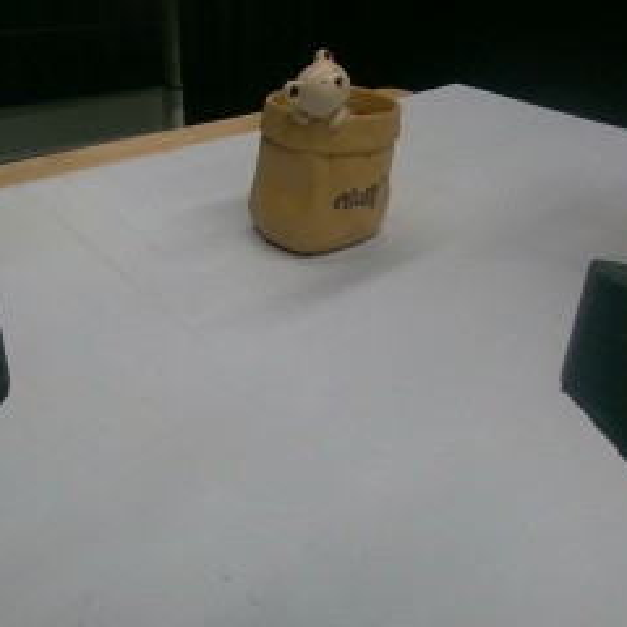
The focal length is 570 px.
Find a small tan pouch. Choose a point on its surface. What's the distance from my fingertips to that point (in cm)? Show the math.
Where the fingertips would meet: at (282, 289), depth ≈ 10.8 cm
Small tan pouch: at (320, 197), depth ≈ 30.6 cm
Ahead = object depth − fingertip depth = 30.6 − 10.8 = 19.8 cm
Right of the fingertips ≈ 2.9 cm
Down from the fingertips ≈ -5.9 cm
Total distance = √(ahead² + right² + down²) = √(19.8² + 2.9² + (-5.9)²) = 20.9 cm
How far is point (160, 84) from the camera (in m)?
1.860
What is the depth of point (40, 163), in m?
0.488
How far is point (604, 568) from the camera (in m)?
0.173
